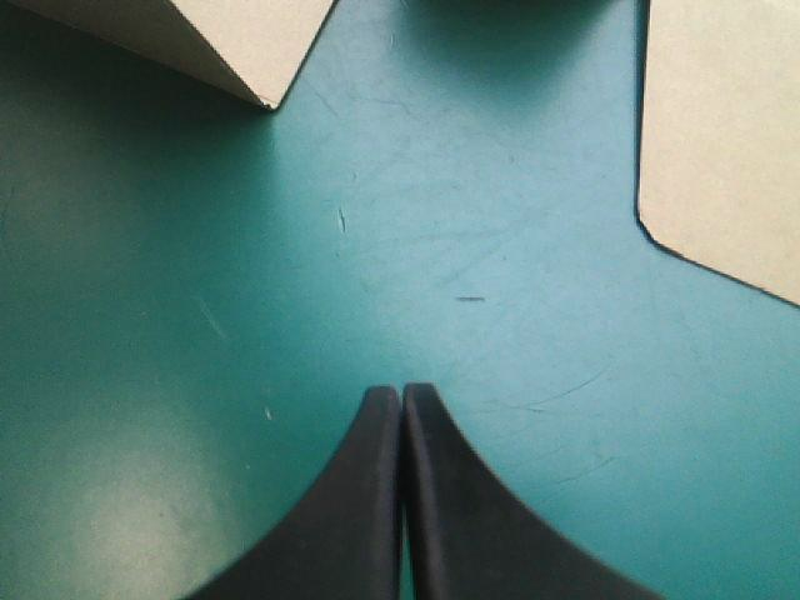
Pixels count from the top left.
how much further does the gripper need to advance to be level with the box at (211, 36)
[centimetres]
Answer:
7.7 cm
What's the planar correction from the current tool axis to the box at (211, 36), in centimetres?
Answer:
Left by 5.0 cm and up by 7.1 cm
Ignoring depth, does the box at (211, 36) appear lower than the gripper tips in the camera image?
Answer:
No
